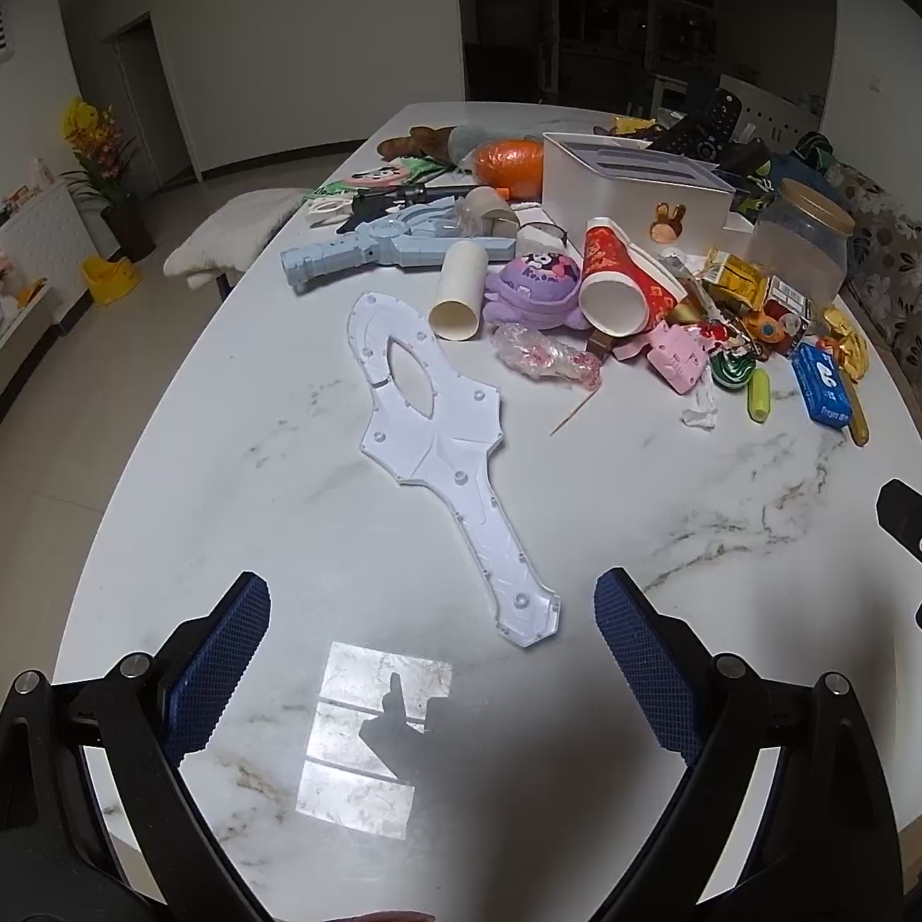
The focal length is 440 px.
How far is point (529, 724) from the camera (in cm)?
18.5
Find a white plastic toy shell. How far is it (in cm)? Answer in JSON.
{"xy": [440, 452], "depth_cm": 27.2}
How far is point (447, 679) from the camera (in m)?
0.202
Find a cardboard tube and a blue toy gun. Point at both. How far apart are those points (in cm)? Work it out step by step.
Cardboard tube: at (457, 312), depth ≈ 31.3 cm
Blue toy gun: at (417, 235), depth ≈ 38.9 cm
Offset in the image plane ≈ 11.6 cm
Depth offset = 38.9 − 31.3 = 7.6 cm
Straight-line distance = √(offset in the image plane² + depth offset²) = √(11.6² + 7.6²) = 13.9 cm
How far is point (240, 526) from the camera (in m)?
0.257
